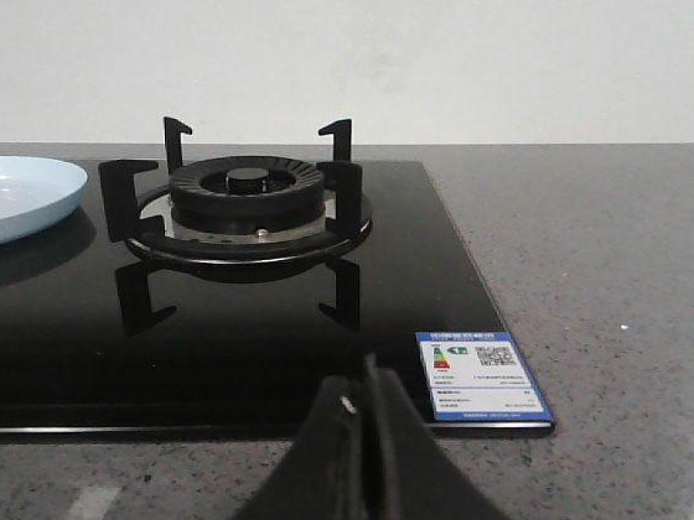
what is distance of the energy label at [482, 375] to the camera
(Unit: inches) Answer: Roughly 10.4 inches.
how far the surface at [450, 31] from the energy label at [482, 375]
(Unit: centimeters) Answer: 51.3 centimeters
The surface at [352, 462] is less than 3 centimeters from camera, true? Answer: nope
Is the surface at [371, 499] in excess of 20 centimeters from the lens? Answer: nope
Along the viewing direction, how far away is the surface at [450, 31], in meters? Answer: I'd say 0.673 meters.
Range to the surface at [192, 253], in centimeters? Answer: Roughly 36.6 centimeters.
